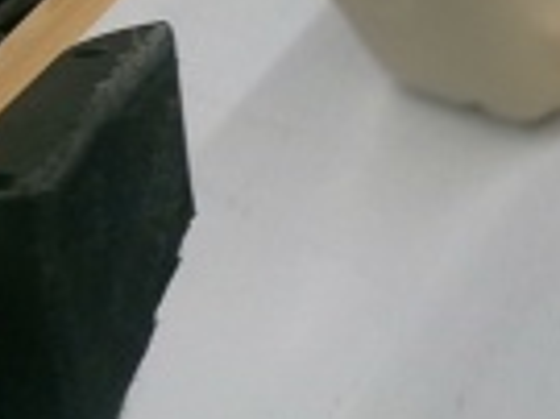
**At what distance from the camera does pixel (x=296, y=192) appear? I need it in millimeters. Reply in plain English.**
Pixel (x=296, y=192) is at a depth of 284 millimeters.

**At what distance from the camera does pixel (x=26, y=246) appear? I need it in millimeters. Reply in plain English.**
Pixel (x=26, y=246) is at a depth of 79 millimeters.

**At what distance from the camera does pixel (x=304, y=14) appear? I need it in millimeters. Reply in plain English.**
Pixel (x=304, y=14) is at a depth of 336 millimeters.

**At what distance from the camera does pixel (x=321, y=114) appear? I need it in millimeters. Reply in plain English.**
Pixel (x=321, y=114) is at a depth of 299 millimeters.

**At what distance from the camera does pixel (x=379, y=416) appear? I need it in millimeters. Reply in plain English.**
Pixel (x=379, y=416) is at a depth of 223 millimeters.

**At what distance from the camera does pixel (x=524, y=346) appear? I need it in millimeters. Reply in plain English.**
Pixel (x=524, y=346) is at a depth of 212 millimeters.

